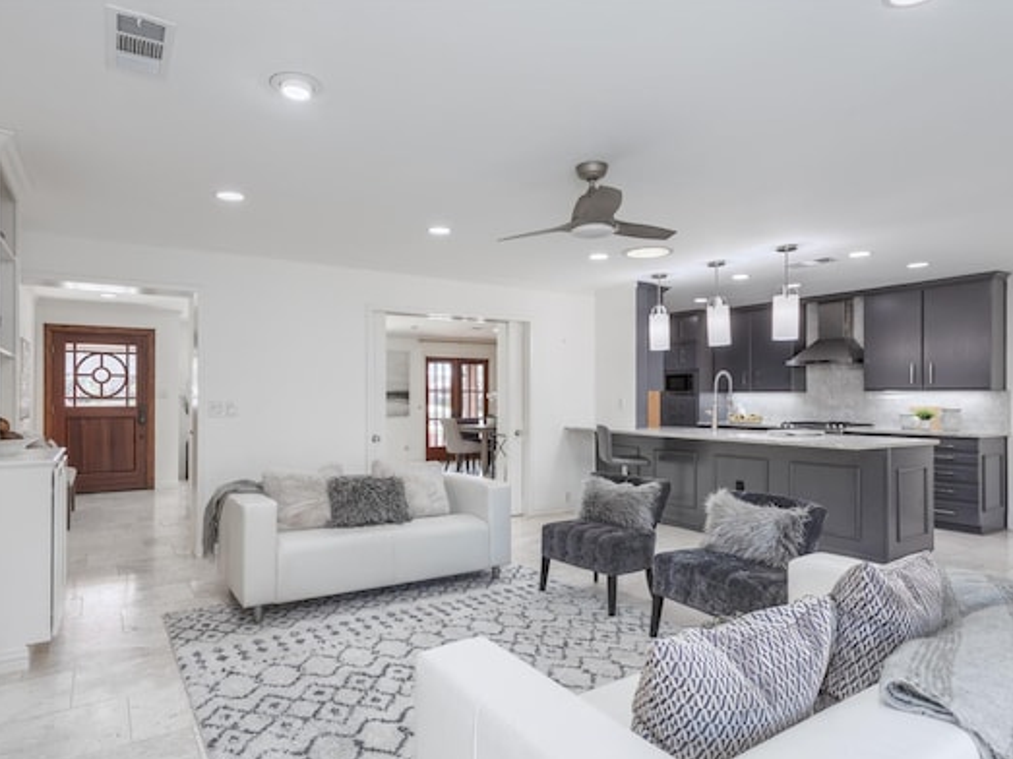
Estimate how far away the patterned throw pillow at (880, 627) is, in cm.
139.9
